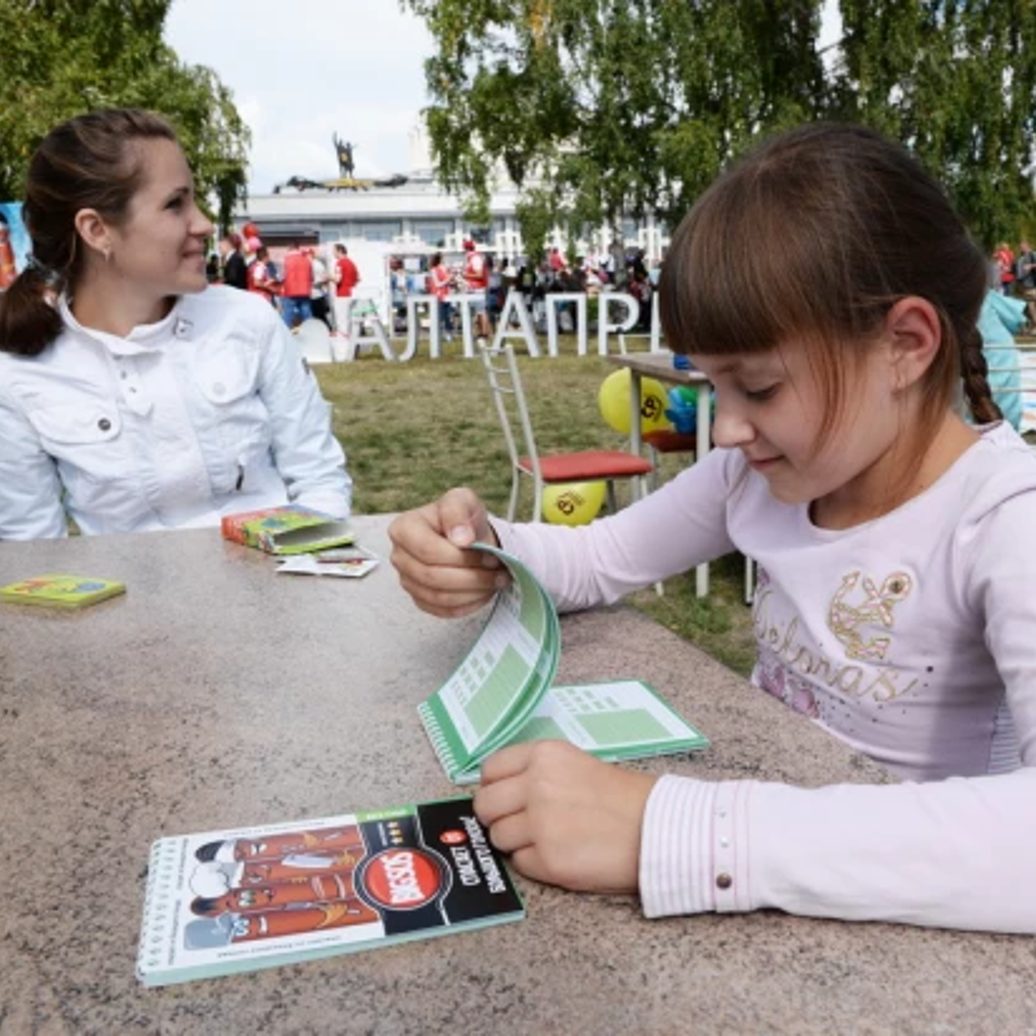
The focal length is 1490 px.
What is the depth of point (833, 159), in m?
1.086
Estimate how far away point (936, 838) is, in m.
0.946
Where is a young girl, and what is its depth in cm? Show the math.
Location: (853, 594)
Edge pixels: (740, 164), (951, 926)
Size in the image = √((951 − 740)² + (926 − 164)²) = 791 px
Physical size ≈ 57.1 cm
Distance = focal length × physical size ÷ size in the image = 1490 × 57.1 ÷ 791 = 107.6 cm
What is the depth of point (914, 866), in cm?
94.2
